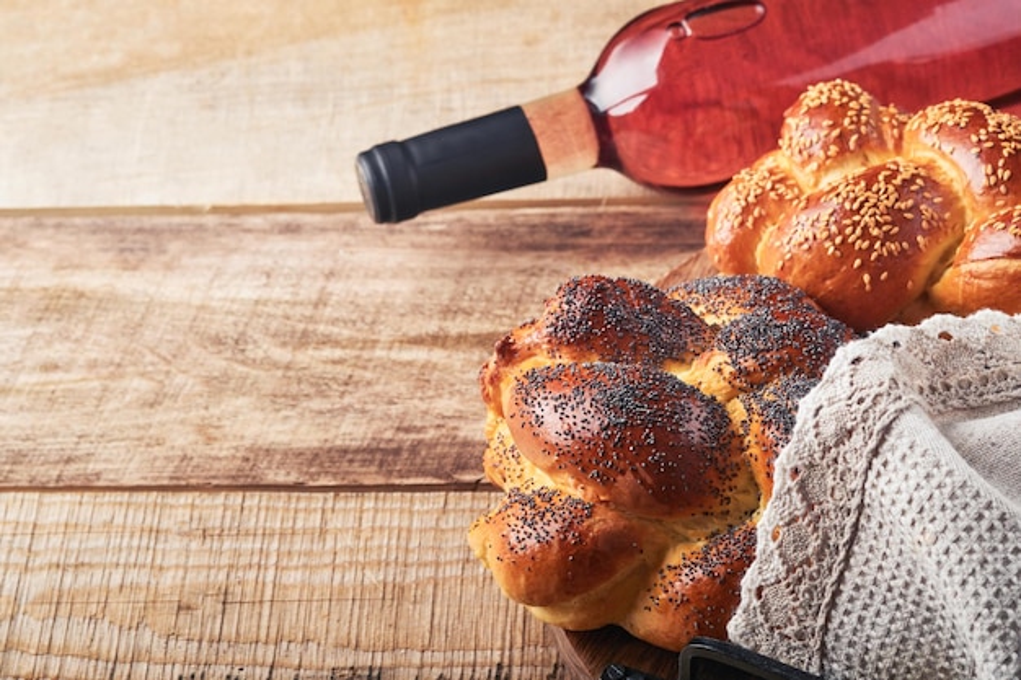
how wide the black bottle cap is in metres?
0.026 m
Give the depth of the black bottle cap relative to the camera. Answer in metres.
0.775 m
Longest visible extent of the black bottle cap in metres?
0.064 m
